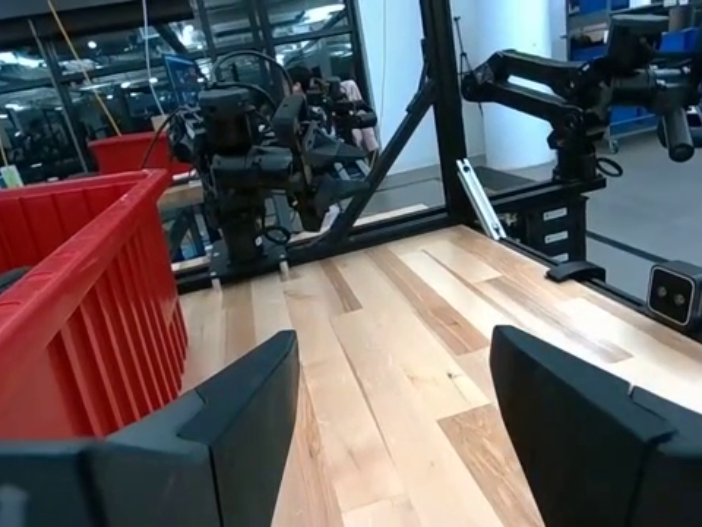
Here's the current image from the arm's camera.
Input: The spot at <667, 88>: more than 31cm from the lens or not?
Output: Yes
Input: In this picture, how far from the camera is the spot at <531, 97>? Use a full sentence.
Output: The z-distance from the camera to the spot at <531, 97> is 80.9cm.
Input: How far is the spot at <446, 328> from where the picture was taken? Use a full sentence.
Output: From where the picture was taken, the spot at <446, 328> is about 50.7cm away.
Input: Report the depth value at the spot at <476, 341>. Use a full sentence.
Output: The range from the camera to the spot at <476, 341> is 47.4cm.
